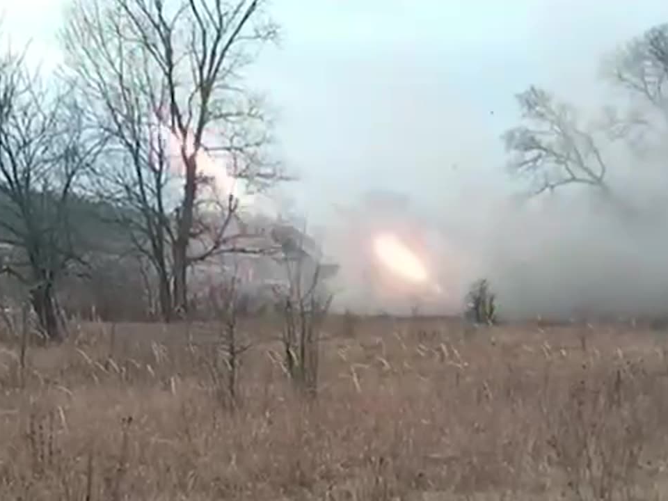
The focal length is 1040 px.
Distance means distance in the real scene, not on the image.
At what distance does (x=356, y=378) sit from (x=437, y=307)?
19.3m

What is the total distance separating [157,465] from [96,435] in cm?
137

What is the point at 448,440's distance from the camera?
9.36 m

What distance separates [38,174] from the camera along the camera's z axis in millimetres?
24992

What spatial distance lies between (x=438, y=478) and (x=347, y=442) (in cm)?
115

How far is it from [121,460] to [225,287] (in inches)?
286

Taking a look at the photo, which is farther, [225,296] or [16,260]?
[16,260]

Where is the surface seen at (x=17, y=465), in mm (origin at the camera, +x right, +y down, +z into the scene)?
(-2444, 1659, 8090)

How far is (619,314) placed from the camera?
30.1m

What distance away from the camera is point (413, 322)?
78.0 feet

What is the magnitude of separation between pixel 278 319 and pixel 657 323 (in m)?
16.7

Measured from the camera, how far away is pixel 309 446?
879 cm

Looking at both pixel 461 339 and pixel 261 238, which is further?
pixel 261 238

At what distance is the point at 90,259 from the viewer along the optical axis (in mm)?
27122

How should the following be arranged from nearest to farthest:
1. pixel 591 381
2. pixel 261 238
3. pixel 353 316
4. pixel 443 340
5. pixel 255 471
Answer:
pixel 255 471 → pixel 591 381 → pixel 443 340 → pixel 353 316 → pixel 261 238

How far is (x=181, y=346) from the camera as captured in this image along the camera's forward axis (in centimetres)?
1498

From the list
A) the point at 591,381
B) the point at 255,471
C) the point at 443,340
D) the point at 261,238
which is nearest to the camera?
the point at 255,471

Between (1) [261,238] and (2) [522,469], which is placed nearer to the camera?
(2) [522,469]

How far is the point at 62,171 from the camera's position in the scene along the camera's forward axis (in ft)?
82.8

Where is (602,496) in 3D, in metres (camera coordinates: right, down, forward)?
(1.88, 1.72, 7.25)

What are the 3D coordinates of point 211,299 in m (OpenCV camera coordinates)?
(-1.78, 0.71, 15.16)

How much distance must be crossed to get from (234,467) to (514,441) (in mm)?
2543

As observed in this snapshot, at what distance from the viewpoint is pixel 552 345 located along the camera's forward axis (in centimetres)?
1800
